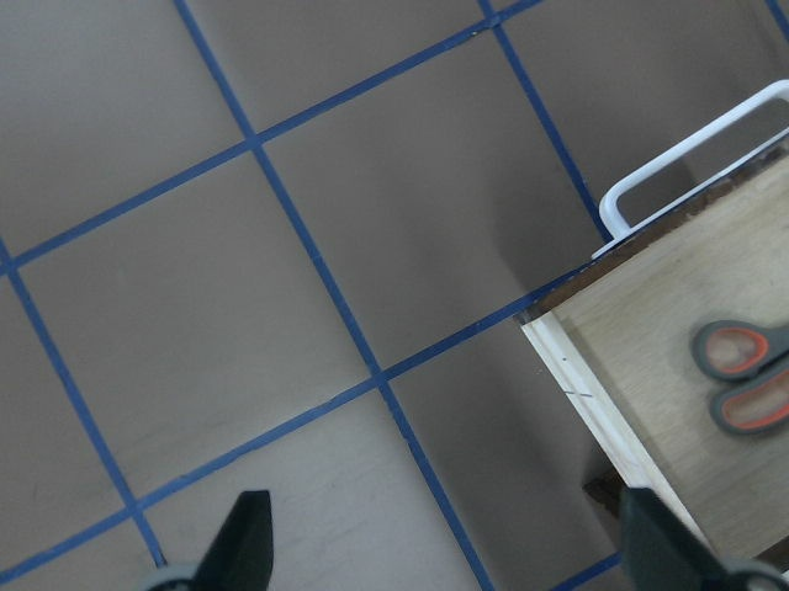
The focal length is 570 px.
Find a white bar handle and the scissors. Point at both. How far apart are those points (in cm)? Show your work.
White bar handle: pixel (612, 218), depth ≈ 37.2 cm
Scissors: pixel (737, 351), depth ≈ 39.4 cm
Difference in the image plane ≈ 13.1 cm
Depth difference = 39.4 − 37.2 = 2.2 cm
Distance = √(difference in the image plane² + depth difference²) = √(13.1² + 2.2²) = 13.3 cm
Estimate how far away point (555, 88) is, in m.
0.521
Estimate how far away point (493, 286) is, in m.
0.512
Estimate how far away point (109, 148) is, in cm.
50.8
